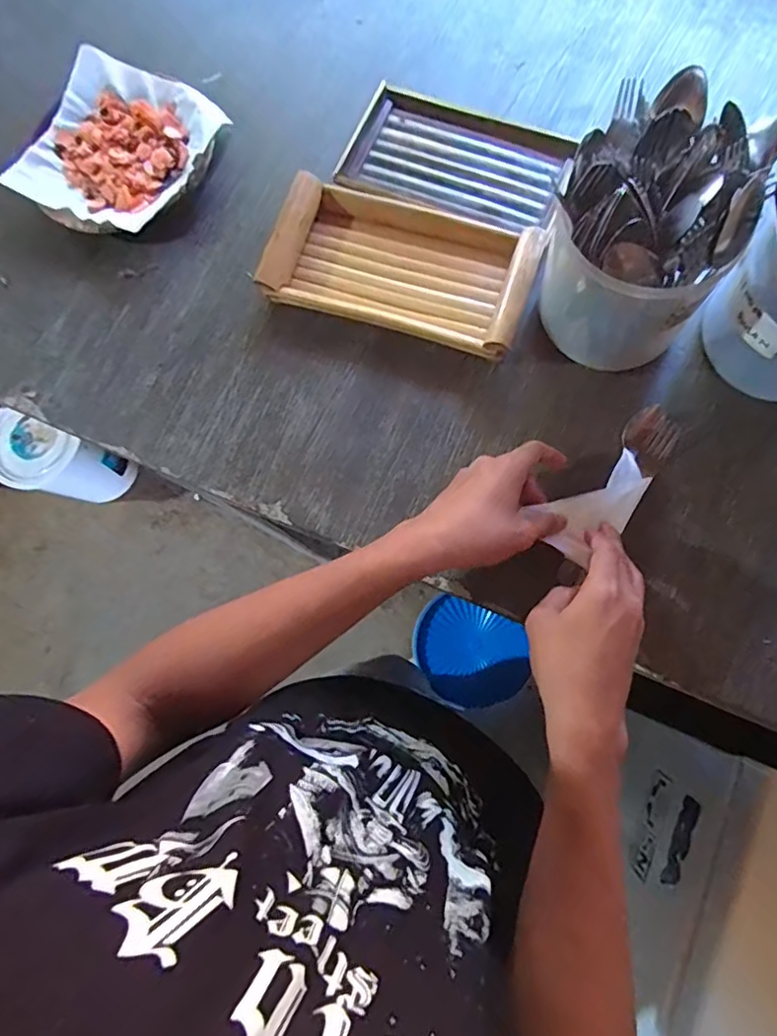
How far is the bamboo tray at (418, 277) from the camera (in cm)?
52.8
